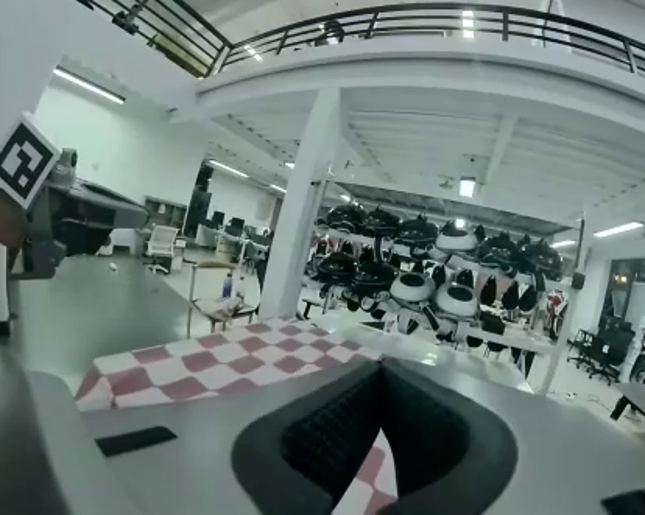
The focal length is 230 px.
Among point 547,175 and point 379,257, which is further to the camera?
point 547,175

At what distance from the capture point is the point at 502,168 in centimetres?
242.4

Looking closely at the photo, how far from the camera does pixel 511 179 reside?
258.1cm

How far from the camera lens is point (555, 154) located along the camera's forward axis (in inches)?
62.99

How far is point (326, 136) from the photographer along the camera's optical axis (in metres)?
1.776

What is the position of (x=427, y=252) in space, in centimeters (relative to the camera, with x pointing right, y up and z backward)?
(63.9, 2.5, -134.7)

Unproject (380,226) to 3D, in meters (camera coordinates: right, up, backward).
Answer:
(0.411, 0.223, -1.638)

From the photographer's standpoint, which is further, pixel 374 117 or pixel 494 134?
pixel 374 117

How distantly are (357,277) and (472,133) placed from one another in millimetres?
2012

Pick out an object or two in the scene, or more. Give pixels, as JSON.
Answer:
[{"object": "tablecloth", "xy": [359, 504]}]

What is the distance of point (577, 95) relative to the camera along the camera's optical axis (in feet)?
2.540

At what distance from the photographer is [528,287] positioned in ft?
4.983

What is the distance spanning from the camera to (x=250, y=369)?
554mm

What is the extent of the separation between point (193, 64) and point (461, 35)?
140.80 inches

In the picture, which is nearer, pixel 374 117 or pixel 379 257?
pixel 379 257

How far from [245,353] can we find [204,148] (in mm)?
5018

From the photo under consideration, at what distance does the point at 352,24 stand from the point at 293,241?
98.58 inches

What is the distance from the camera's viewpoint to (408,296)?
147.4 centimetres
